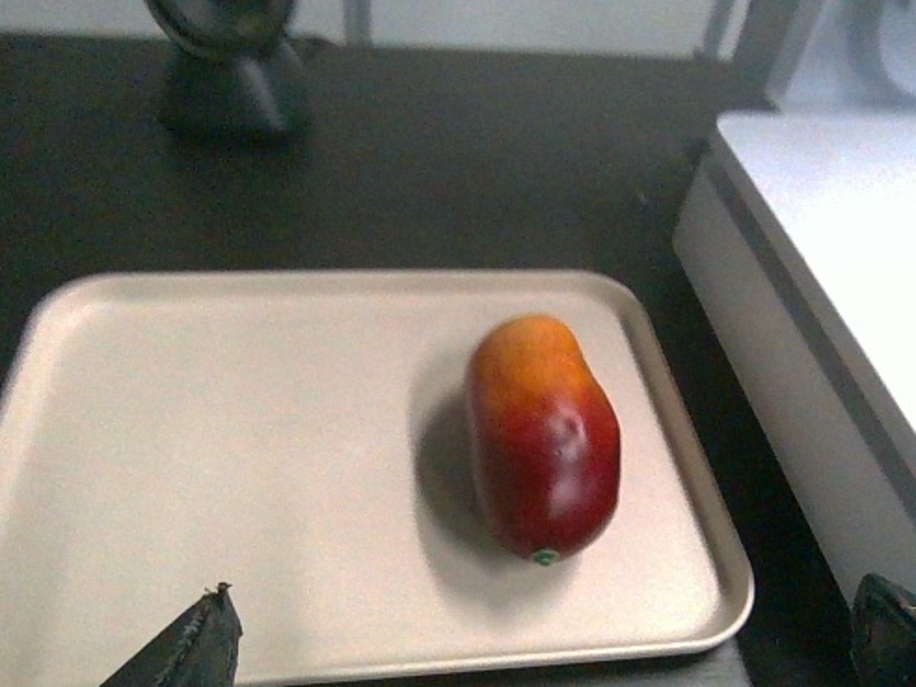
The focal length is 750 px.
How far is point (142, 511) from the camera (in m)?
0.299
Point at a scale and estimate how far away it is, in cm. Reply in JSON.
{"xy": [859, 391], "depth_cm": 26.6}
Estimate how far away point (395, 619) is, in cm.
27.7
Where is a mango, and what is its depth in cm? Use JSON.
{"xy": [544, 436], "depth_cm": 27.1}
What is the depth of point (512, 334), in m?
0.311
